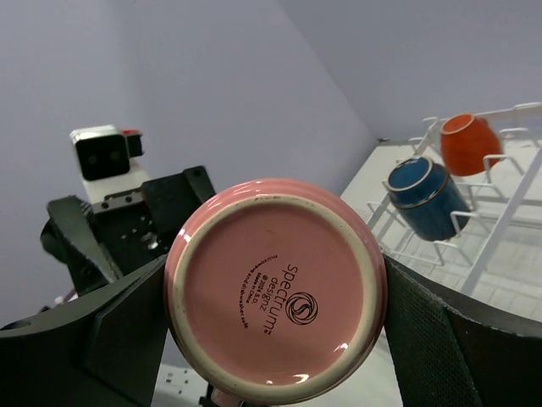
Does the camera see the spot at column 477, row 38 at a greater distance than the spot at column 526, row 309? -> Yes
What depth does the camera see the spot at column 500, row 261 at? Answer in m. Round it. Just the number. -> 0.53
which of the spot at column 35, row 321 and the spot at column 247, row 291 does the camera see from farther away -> spot at column 247, row 291
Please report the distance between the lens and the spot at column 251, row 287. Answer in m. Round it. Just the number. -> 0.12
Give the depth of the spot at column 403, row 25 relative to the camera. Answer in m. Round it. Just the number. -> 0.66
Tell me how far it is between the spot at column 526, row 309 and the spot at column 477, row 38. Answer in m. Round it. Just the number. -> 0.47
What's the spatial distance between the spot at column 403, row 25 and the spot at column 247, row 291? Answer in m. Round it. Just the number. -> 0.73
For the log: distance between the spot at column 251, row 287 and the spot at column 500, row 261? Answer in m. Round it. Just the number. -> 0.56
